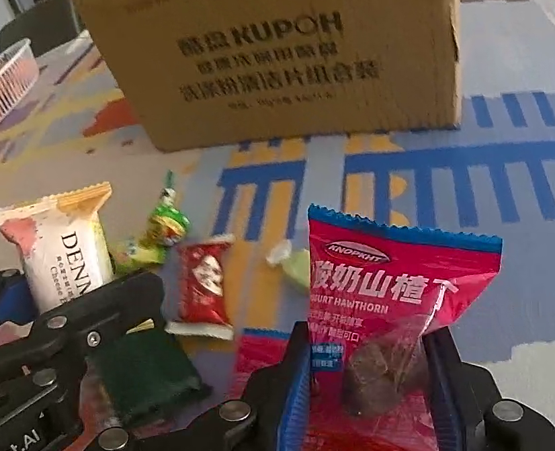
Given the spot at <317, 228> and the spot at <524, 339>, return the one farther from the camera.
[A] the spot at <317, 228>
[B] the spot at <524, 339>
=> [B] the spot at <524, 339>
how far away is the spot at <542, 123> from the camera in this shot
[A] 11.7 cm
[B] 3.1 cm
[C] 22.6 cm
[D] 6.0 cm
=> [C] 22.6 cm
From the camera, how far is the spot at <65, 285>?
[A] 20.8 cm
[B] 13.4 cm
[C] 32.4 cm
=> [B] 13.4 cm
